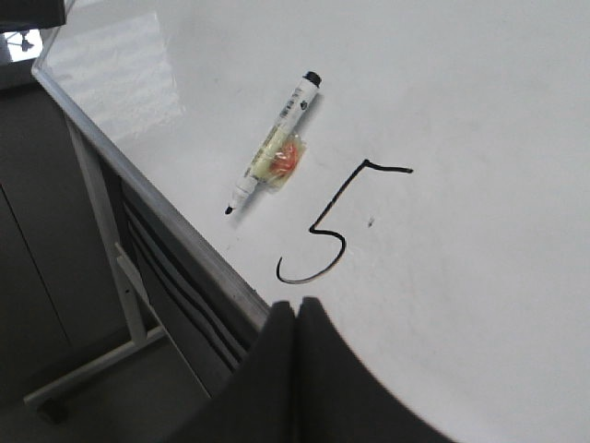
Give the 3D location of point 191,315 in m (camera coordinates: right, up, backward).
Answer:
(-0.149, -0.143, -0.627)

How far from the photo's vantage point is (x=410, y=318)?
0.928 ft

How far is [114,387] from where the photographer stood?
1275mm

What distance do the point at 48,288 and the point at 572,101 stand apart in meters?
1.107

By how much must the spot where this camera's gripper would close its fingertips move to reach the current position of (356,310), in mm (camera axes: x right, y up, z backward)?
(38, -35, -189)

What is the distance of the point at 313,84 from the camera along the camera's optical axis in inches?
13.82

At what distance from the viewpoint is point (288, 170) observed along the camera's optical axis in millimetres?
367

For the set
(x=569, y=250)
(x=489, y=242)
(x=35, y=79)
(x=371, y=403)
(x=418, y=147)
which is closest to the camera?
(x=371, y=403)

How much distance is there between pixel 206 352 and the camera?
0.650 metres

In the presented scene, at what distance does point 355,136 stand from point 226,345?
0.331 meters

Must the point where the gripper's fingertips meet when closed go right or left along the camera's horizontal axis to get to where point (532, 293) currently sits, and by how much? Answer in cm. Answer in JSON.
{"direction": "right", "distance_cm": 12.6}

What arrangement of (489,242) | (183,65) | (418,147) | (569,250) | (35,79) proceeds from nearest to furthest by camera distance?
(569,250) → (489,242) → (418,147) → (183,65) → (35,79)

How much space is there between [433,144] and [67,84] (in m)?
0.581

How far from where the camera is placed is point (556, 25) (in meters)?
0.274

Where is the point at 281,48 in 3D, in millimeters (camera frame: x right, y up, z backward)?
(-16, 150, -415)

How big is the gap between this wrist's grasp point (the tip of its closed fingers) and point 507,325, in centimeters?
17.8

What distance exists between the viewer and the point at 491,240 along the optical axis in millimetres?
265

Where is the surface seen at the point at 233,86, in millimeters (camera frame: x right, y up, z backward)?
(-64, 123, -443)

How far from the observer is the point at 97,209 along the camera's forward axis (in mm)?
957

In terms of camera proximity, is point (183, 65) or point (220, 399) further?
point (183, 65)

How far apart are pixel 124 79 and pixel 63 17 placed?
324mm

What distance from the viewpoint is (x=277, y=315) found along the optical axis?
0.335 ft

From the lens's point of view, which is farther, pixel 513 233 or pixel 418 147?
pixel 418 147

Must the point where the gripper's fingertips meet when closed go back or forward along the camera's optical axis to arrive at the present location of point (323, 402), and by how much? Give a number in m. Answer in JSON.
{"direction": "back", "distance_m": 0.047}

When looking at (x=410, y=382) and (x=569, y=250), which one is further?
(x=410, y=382)

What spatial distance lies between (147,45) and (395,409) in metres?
0.583

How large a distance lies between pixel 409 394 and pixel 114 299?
1.067 meters
